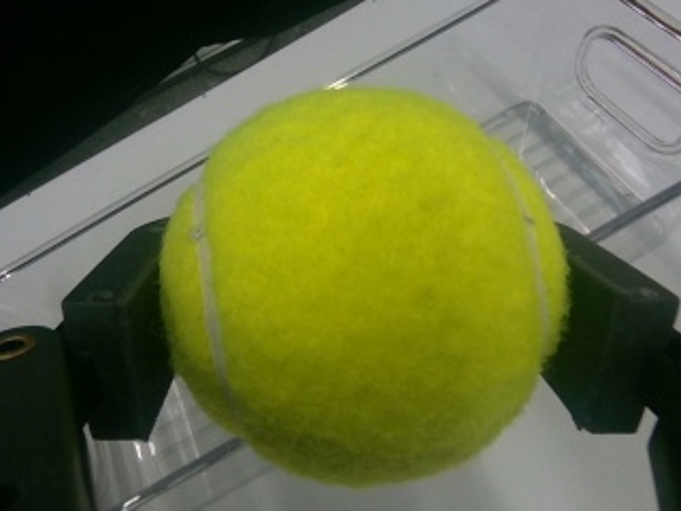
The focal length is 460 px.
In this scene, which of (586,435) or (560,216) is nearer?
(586,435)

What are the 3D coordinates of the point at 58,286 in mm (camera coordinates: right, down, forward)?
(-118, 13, 186)

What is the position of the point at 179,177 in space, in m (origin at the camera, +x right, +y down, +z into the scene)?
(-0.062, -0.030, 0.175)

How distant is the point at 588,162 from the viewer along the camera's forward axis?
0.225m

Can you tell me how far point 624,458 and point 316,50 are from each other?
264 mm

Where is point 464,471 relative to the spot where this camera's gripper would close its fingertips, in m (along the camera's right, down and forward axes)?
(0.045, 0.077, 0.068)

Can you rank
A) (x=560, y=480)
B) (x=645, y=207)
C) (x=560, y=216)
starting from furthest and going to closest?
(x=560, y=216) → (x=560, y=480) → (x=645, y=207)

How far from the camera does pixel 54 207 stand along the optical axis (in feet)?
0.897

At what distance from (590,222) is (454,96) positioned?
99 millimetres

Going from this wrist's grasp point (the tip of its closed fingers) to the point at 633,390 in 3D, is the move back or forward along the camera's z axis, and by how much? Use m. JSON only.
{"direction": "back", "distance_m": 0.038}

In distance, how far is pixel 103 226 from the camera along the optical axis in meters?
0.174

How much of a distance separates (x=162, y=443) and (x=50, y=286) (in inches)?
3.29

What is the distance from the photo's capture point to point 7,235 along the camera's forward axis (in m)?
0.271

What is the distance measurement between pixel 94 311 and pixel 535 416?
172mm

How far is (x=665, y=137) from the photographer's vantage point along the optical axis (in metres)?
0.223

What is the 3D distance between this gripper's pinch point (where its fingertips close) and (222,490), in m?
0.131

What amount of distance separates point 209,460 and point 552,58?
0.873 ft

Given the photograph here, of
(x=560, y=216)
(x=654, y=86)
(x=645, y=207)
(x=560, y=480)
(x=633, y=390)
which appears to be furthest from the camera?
(x=654, y=86)

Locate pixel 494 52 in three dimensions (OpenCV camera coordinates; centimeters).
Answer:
(8.7, -11.5, 26.7)

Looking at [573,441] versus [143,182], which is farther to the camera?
[143,182]

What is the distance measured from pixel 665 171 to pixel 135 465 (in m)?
0.270

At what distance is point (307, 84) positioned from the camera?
281mm

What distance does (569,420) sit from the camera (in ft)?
0.596

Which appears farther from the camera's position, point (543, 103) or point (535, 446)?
point (543, 103)

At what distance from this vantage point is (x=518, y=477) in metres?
0.176

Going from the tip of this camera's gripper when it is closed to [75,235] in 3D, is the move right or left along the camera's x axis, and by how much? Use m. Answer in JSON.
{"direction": "left", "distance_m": 0.103}

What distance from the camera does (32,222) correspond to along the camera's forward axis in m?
0.271
